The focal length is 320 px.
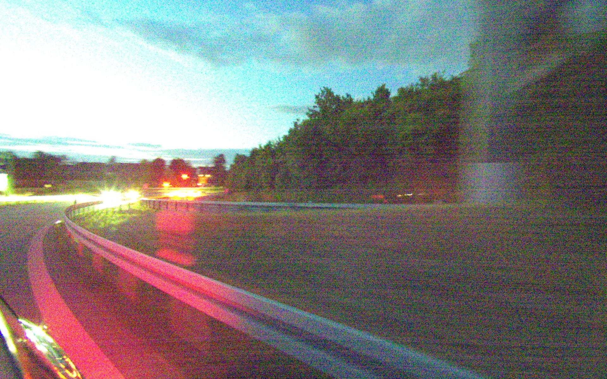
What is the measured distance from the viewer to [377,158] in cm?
3075

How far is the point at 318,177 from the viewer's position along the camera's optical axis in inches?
1357

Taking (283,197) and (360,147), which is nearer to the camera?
(360,147)

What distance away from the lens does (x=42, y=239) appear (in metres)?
9.92

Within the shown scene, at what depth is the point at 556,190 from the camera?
4497mm

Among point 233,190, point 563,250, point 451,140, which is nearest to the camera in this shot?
point 563,250

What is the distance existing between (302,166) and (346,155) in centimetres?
684

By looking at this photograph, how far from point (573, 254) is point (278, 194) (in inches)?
1548

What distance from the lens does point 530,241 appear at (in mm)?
3810

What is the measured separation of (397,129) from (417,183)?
8.64m

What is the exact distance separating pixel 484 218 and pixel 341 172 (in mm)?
26716

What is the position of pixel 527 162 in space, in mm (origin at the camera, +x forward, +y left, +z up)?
(23353, -16898, 1899)

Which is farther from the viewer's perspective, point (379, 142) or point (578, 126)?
point (379, 142)

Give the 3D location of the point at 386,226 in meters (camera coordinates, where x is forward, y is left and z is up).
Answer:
(5.20, -1.45, -0.61)

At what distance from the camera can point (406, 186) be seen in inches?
1026

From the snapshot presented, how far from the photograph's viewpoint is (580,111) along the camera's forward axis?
4431 mm

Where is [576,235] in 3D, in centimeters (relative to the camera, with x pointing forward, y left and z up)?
(363, -320, -53)

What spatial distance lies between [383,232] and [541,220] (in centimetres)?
207

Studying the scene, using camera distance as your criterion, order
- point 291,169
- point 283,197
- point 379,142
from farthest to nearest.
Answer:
point 283,197 → point 291,169 → point 379,142

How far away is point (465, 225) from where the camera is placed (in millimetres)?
4551

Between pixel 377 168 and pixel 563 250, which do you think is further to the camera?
pixel 377 168

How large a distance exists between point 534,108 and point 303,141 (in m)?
22.0

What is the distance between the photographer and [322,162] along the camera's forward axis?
34173 millimetres
